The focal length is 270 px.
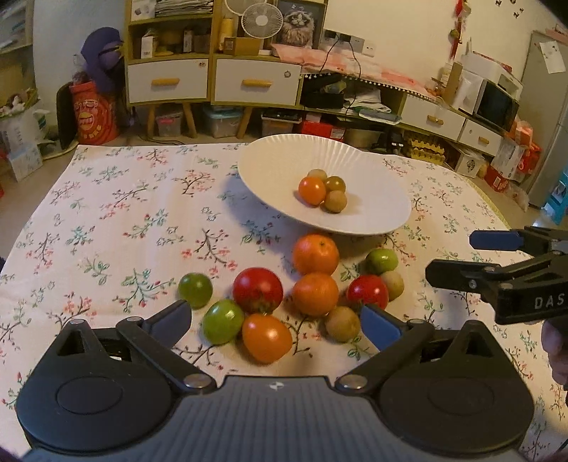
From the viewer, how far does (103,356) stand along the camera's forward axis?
0.061 meters

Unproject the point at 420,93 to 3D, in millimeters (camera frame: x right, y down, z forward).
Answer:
(729, -758, 1039)

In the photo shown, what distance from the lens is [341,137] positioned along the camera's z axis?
1220 millimetres

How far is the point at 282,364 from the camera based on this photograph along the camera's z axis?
182mm

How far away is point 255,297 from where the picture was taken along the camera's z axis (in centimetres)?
18.8

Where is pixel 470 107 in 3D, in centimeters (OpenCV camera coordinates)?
(113.5, -79.5, 108.3)

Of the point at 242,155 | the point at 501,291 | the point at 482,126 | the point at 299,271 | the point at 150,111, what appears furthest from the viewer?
the point at 482,126

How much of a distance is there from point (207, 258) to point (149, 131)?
1.142 metres

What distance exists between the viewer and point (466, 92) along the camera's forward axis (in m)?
1.031

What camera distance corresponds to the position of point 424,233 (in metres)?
0.313

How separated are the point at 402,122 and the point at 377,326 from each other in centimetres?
137.6

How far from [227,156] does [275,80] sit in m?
0.831

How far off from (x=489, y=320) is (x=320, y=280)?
21.9cm

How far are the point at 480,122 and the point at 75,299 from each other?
192.1 centimetres

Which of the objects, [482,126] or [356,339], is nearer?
[356,339]

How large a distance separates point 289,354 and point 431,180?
42.2cm

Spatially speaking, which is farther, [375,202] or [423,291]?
[375,202]

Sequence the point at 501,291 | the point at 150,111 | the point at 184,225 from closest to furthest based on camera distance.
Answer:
the point at 501,291 < the point at 184,225 < the point at 150,111

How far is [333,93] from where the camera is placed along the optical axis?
103.5 centimetres

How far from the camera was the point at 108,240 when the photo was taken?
235mm

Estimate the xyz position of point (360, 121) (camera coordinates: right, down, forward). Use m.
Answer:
(0.418, -0.604, 1.171)

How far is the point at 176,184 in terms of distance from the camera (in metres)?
0.308

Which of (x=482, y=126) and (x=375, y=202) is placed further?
(x=482, y=126)
